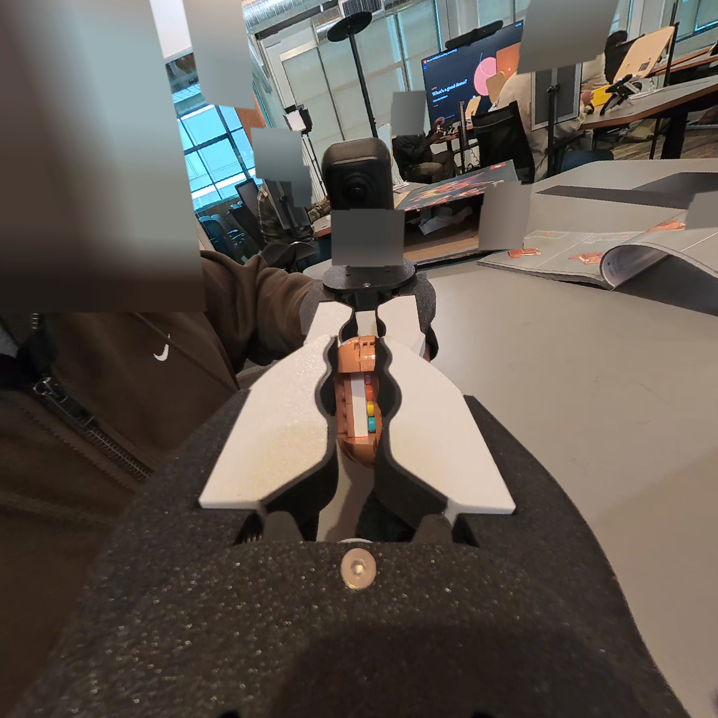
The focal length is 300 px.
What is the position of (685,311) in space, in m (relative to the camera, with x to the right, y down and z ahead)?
(0.282, -0.041, 0.260)

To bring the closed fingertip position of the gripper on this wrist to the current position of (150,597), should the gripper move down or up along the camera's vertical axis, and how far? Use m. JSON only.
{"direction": "down", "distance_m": 0.047}

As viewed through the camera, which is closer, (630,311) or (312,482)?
(312,482)

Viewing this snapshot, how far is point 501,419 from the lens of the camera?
23.2cm

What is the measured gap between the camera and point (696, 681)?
0.113 metres

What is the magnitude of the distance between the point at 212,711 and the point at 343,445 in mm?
111

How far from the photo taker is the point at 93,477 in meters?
0.165

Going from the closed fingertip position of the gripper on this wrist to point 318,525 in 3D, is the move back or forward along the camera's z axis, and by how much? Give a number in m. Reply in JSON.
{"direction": "forward", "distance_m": 0.067}

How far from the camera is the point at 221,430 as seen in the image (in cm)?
8.0

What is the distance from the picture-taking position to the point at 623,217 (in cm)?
44.2

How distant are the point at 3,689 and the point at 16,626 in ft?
0.062

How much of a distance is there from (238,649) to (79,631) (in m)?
0.026

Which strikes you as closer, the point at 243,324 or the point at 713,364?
the point at 713,364

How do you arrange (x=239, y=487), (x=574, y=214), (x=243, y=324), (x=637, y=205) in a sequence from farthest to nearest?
(x=574, y=214) → (x=637, y=205) → (x=243, y=324) → (x=239, y=487)

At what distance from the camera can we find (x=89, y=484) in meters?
0.162

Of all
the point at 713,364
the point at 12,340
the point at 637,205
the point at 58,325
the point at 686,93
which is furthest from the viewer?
the point at 686,93

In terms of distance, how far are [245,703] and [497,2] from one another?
7938mm

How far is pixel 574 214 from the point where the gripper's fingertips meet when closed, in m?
0.571

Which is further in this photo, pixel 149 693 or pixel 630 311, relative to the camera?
pixel 630 311

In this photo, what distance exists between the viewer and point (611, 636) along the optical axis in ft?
0.153

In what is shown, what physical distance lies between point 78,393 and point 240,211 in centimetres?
259.1

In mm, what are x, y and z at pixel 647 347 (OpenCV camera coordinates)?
(233, -10, 244)

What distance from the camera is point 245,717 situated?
0.119ft

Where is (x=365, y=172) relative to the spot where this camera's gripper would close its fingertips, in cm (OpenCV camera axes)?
(0.5, -11.0, 4.7)

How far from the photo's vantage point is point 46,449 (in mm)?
151

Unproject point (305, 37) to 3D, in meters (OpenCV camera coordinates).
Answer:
(-0.872, -5.266, 4.929)

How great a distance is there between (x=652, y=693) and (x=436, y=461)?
0.144ft
